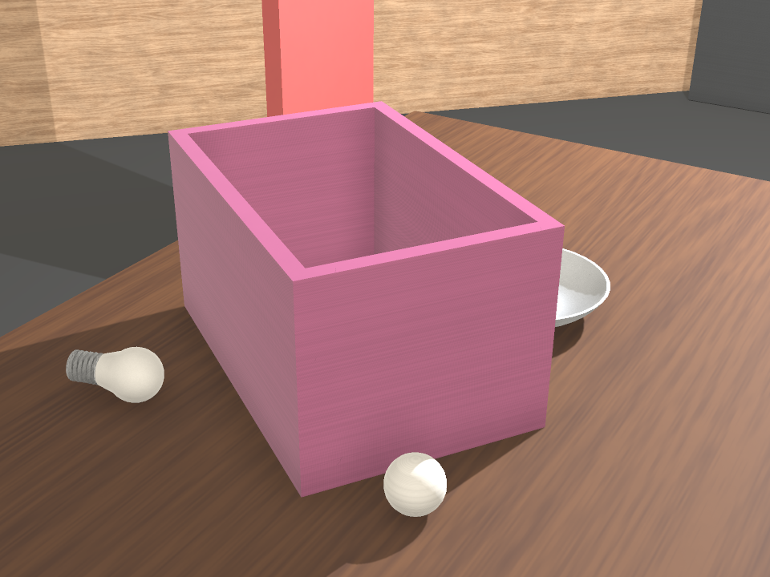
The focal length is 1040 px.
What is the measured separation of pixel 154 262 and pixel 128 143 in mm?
2443

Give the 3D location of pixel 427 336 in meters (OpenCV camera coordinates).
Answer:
(0.029, 0.033, 0.711)

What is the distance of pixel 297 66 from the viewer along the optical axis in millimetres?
2123

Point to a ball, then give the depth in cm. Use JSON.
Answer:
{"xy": [415, 484], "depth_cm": 68.4}

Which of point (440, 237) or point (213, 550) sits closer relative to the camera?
point (213, 550)

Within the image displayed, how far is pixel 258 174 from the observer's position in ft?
3.028

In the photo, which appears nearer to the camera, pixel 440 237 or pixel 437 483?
pixel 437 483

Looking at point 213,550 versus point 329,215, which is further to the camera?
point 329,215

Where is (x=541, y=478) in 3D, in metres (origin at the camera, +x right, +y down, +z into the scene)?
(0.112, 0.136, 0.746)

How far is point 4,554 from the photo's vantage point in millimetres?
673

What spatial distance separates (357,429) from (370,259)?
12.6 centimetres

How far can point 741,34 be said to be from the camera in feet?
11.863

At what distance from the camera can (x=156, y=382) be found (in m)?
0.811

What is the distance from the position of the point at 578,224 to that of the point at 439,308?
1.530 feet

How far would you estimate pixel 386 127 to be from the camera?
0.929 metres

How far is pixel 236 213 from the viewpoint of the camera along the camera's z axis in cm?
73.5

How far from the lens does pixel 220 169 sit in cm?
90.5

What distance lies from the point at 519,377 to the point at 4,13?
284.9cm
